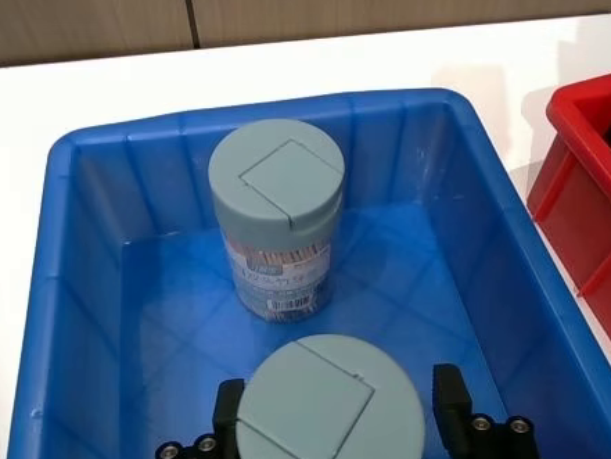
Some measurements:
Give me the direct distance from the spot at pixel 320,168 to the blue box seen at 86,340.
Somewhere around 10.2 cm.
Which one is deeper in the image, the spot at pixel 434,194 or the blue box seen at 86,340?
The spot at pixel 434,194 is farther.
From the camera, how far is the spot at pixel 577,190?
Roughly 24.6 cm from the viewpoint.
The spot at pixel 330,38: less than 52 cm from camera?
Yes
